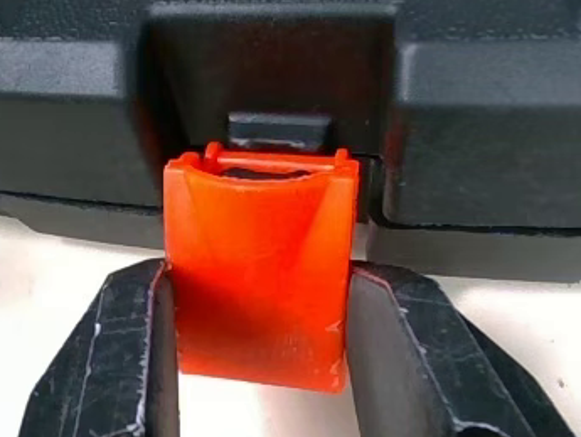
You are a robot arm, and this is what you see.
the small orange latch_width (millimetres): 28
